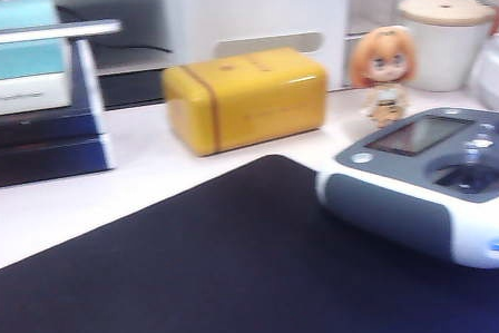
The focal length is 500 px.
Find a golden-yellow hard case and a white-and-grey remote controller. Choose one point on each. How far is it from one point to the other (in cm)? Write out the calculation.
Golden-yellow hard case: pixel (245, 98), depth ≈ 44.1 cm
White-and-grey remote controller: pixel (466, 186), depth ≈ 30.3 cm
Offset across the image ≈ 16.5 cm
Depth offset = 44.1 - 30.3 = 13.8 cm
Total distance = sqrt(offset across the image^2 + depth offset^2) = sqrt(16.5^2 + 13.8^2) = 21.5 cm
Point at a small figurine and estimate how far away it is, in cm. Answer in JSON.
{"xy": [388, 67], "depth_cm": 42.9}
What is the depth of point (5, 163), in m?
0.412
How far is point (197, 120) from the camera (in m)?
0.434
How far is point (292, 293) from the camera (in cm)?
30.6
